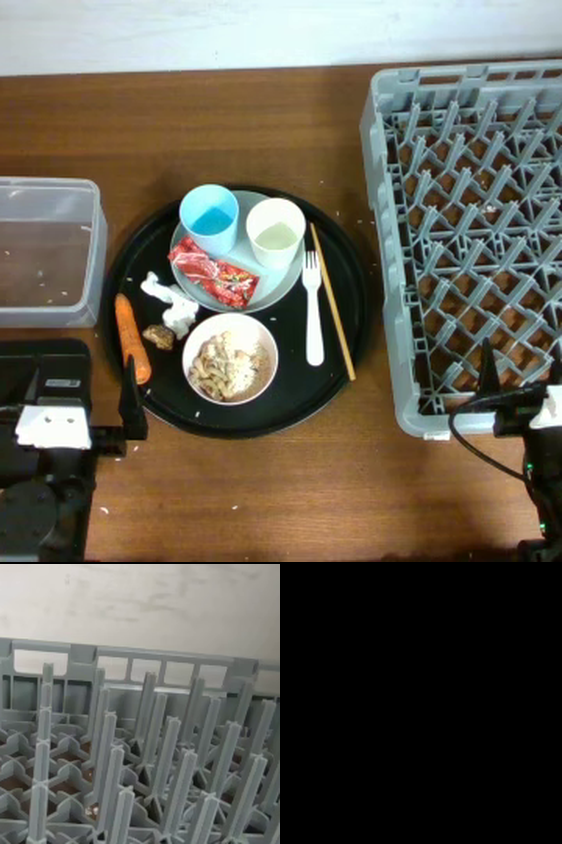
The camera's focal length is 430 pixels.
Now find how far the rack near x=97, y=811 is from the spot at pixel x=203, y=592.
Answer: Just about 0.361 metres.
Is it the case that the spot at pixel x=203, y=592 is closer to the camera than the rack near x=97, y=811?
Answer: No
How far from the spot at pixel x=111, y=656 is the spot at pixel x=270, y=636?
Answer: 0.250 metres
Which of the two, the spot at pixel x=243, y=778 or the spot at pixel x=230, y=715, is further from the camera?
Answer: It would be the spot at pixel x=230, y=715.
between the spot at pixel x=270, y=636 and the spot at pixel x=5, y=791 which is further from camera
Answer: The spot at pixel x=270, y=636 is the more distant one.
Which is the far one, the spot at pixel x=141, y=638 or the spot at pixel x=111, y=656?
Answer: The spot at pixel x=141, y=638 is deeper.
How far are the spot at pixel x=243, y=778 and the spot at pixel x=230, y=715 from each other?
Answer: I'd say 0.199 metres.
